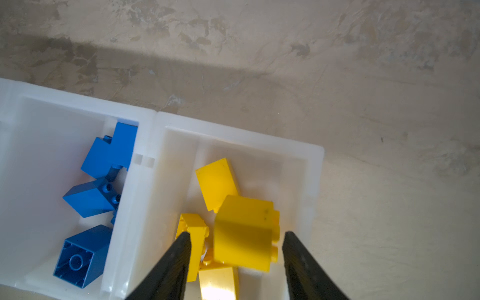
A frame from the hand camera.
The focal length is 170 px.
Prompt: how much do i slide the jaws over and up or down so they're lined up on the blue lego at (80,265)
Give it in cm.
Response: left: 14.9, down: 7.9

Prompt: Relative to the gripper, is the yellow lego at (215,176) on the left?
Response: yes

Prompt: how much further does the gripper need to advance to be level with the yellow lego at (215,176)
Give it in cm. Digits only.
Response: 7.1

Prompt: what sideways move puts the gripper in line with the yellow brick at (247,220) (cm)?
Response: right: 0.8

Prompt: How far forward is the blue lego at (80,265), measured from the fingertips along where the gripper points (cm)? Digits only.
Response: 3.7

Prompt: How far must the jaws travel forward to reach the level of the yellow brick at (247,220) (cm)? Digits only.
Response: 1.6

